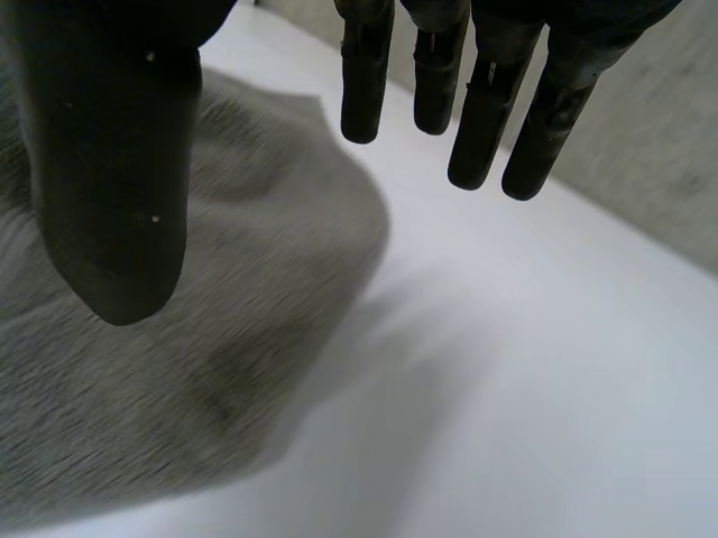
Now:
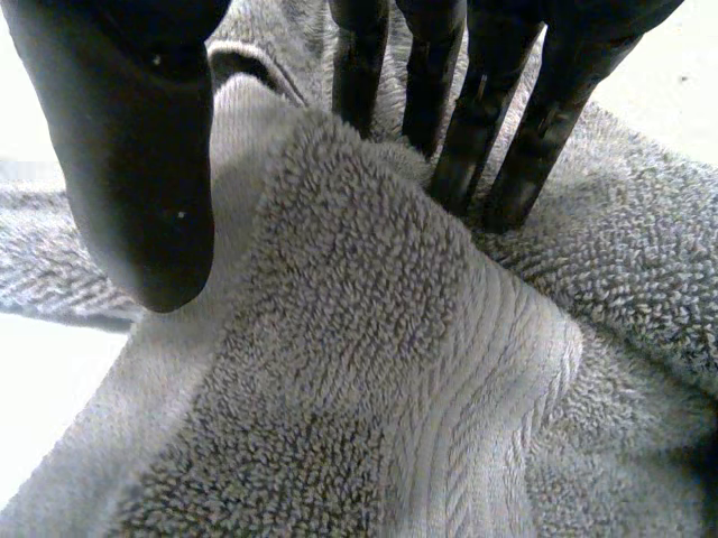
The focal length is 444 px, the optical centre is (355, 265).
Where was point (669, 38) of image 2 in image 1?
out of view
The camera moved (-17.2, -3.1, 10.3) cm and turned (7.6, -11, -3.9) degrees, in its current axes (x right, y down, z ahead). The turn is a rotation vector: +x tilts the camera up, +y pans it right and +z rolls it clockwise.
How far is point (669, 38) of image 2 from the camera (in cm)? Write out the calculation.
In image 1: out of view, so can't triangulate
Estimated depth ≈ 55.9 cm
